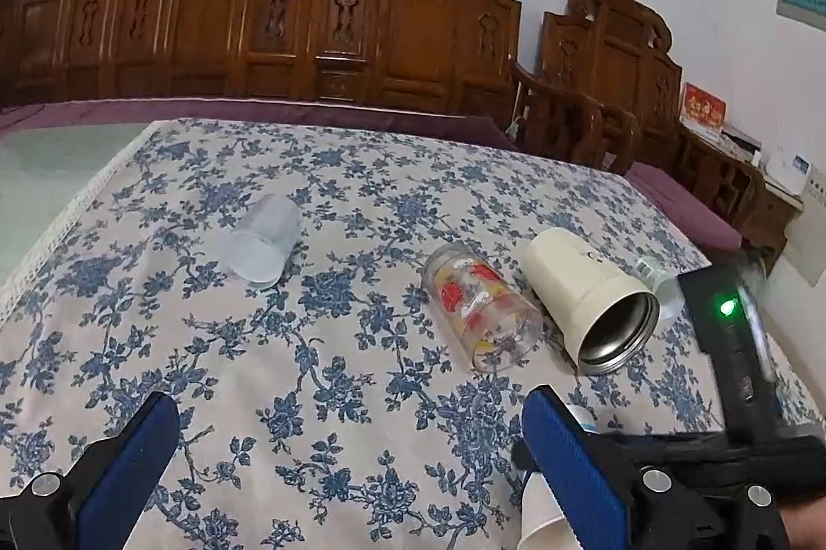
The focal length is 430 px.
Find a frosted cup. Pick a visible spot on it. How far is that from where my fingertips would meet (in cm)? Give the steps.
Where the fingertips would meet: at (351, 383), depth ≈ 13.1 cm
Frosted cup: at (261, 240), depth ≈ 35.3 cm
Ahead = object depth − fingertip depth = 35.3 − 13.1 = 22.2 cm
Right of the fingertips ≈ -7.6 cm
Down from the fingertips ≈ -6.2 cm
Total distance = √(ahead² + right² + down²) = √(22.2² + (-7.6)² + (-6.2)²) = 24.3 cm
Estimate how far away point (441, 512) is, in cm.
22.6
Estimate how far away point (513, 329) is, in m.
0.335
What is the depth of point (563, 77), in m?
1.302
